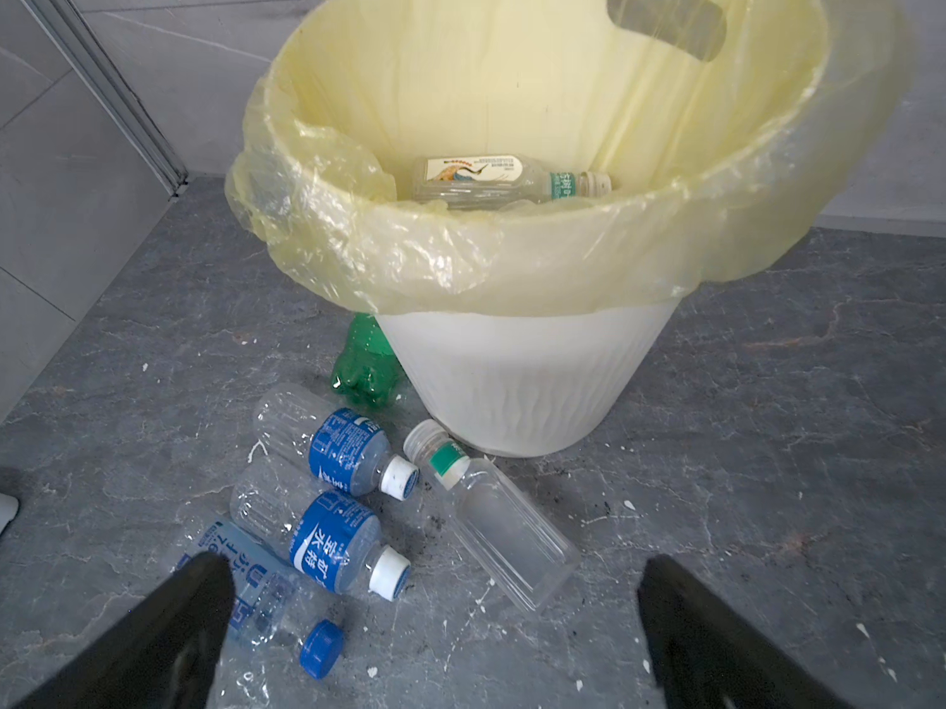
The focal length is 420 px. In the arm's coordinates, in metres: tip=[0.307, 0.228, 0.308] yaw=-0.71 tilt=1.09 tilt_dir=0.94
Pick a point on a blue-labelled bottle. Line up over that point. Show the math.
Blue-labelled bottle: pixel (311, 431)
Going straight down, the gripper lands at: (488, 627)
Offset right in the image ≈ -0.143 m
Offset up in the image ≈ 0.139 m
Image right, in the arm's axes = (cos(yaw), sin(yaw)) = (cos(-0.71), sin(-0.71)) = (0.758, -0.652)
Image up, in the arm's axes = (-sin(yaw), cos(yaw)) = (0.652, 0.758)
Move = offset right × image right + offset up × image up = -0.143 × (0.758, -0.652) + 0.139 × (0.652, 0.758) = (-0.018, 0.199) m
Goal = tip + move = (0.307, 0.228) + (-0.018, 0.199) = (0.289, 0.427) m
Distance to move = √((-0.018)² + 0.199²) = 0.200 m
Lined up before the move (within 0.02 m)? 0.200 ≥ 0.02, so no
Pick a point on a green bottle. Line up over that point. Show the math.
Green bottle: pixel (366, 375)
Going straight down, the gripper lands at: (488, 627)
Offset right in the image ≈ -0.100 m
Offset up in the image ≈ 0.191 m
Image right, in the arm's axes = (cos(yaw), sin(yaw)) = (cos(-0.71), sin(-0.71)) = (0.758, -0.652)
Image up, in the arm's axes = (-sin(yaw), cos(yaw)) = (0.652, 0.758)
Move = offset right × image right + offset up × image up = -0.100 × (0.758, -0.652) + 0.191 × (0.652, 0.758) = (0.049, 0.210) m
Goal = tip + move = (0.307, 0.228) + (0.049, 0.210) = (0.356, 0.438) m
Distance to move = √(0.049² + 0.210²) = 0.216 m
Lined up before the move (within 0.02 m)? 0.216 ≥ 0.02, so no
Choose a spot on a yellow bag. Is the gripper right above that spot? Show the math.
Yellow bag: pixel (471, 52)
Going straight down, the gripper lands at: (488, 627)
Offset right in the image ≈ 0.027 m, ignoring height (the point only appears left of the landing spot because of the viewpoint)
Offset up in the image ≈ 0.329 m
Image right, in the arm's axes = (cos(yaw), sin(yaw)) = (cos(-0.71), sin(-0.71)) = (0.758, -0.652)
Image up, in the arm's axes = (-sin(yaw), cos(yaw)) = (0.652, 0.758)
Move = offset right × image right + offset up × image up = 0.027 × (0.758, -0.652) + 0.329 × (0.652, 0.758) = (0.235, 0.232) m
Goal = tip + move = (0.307, 0.228) + (0.235, 0.232) = (0.542, 0.460) m
Distance to move = √(0.235² + 0.232²) = 0.330 m
Lined up (within 0.02 m)? 0.330 ≥ 0.02, so no
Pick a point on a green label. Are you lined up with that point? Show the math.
Green label: pixel (564, 181)
Going straight down, the gripper lands at: (488, 627)
Offset right in the image ≈ 0.094 m
Offset up in the image ≈ 0.281 m
Image right, in the arm's axes = (cos(yaw), sin(yaw)) = (cos(-0.71), sin(-0.71)) = (0.758, -0.652)
Image up, in the arm's axes = (-sin(yaw), cos(yaw)) = (0.652, 0.758)
Move = offset right × image right + offset up × image up = 0.094 × (0.758, -0.652) + 0.281 × (0.652, 0.758) = (0.254, 0.152) m
Goal = tip + move = (0.307, 0.228) + (0.254, 0.152) = (0.561, 0.380) m
Distance to move = √(0.254² + 0.152²) = 0.296 m
Lined up (within 0.02 m)? 0.296 ≥ 0.02, so no
